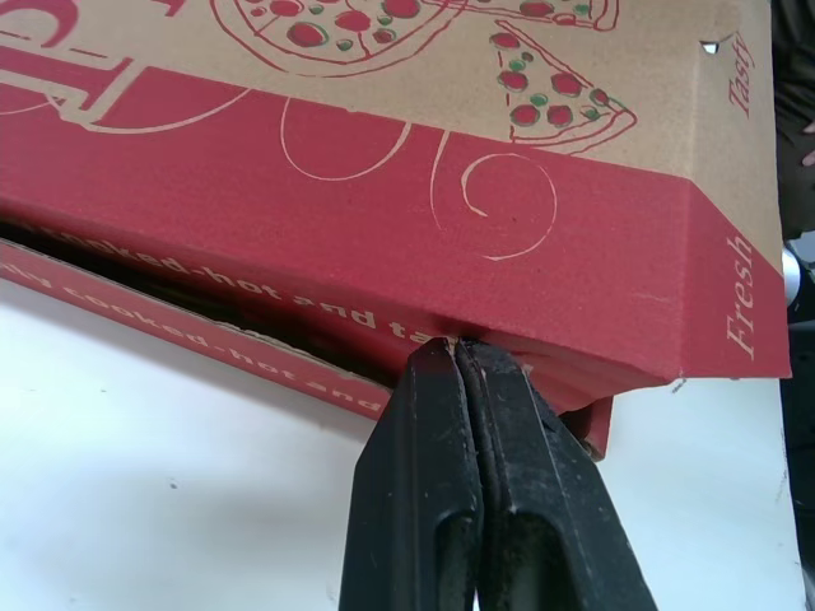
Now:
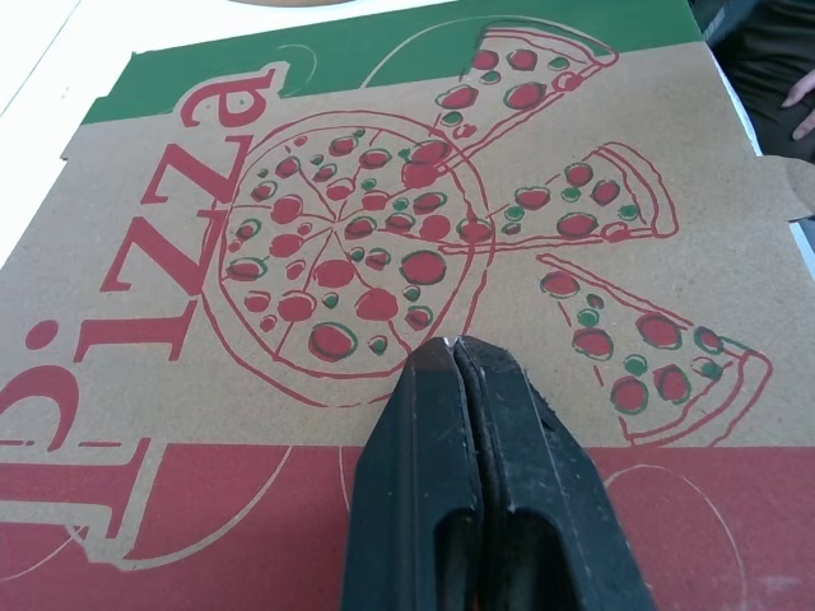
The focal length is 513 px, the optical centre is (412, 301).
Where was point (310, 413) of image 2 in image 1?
[272, 72]
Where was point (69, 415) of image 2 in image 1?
[65, 29]
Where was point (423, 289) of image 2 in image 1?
[395, 19]
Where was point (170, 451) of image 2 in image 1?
[147, 70]
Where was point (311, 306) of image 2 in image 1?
[298, 9]
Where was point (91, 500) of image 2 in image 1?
[71, 85]
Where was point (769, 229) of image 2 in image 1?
[682, 43]
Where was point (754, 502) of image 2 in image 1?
[583, 189]
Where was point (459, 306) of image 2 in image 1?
[419, 36]
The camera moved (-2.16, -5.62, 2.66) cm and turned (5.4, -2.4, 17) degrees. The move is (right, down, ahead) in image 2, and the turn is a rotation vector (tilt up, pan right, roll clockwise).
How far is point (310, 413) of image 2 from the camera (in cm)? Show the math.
Match in image 1: (272, 72)
Lens distortion: small
Corrected for the turn = (272, 72) rotated by (-5.4, 2.4, -17) degrees = (248, 174)
Parallax in y = 174 − 413 = -239 px
Pixels from centre = 174 − 301 = -127 px
Depth = (focal length × move down − pixels from centre × move ahead) ÷ parallax = (513 × (-5.62) − (-127) × 2.66) ÷ (-239) = (-2883.06 − (-337.82)) ÷ (-239) = -2545.24 ÷ (-239) = 10.6 cm
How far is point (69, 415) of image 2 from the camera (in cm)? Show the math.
Match in image 1: (65, 29)
Lens distortion: small
Corrected for the turn = (65, 29) rotated by (-5.4, 2.4, -17) degrees = (53, 195)
Parallax in y = 195 − 415 = -220 px
Pixels from centre = 195 − 301 = -106 px
Depth = (focal length × move down − pixels from centre × move ahead) ÷ parallax = (513 × (-5.62) − (-106) × 2.66) ÷ (-220) = (-2883.06 − (-281.96)) ÷ (-220) = -2601.1 ÷ (-220) = 11.8 cm
